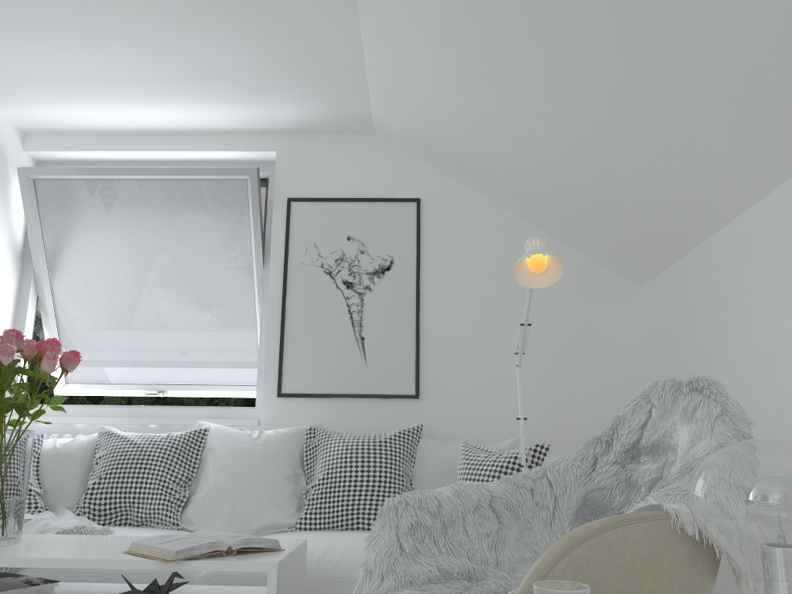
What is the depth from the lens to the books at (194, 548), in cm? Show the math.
Edges: (126, 553), (278, 539)
True span across the view ~ 39.9 cm
Apparent span = sqrt((278 - 126)**2 + (553 - 539)**2) = 153 px
Focal length ~ 690 px
Distance = focal length * true span / apparent span = 690 * 39.9 / 153 = 179.9 cm
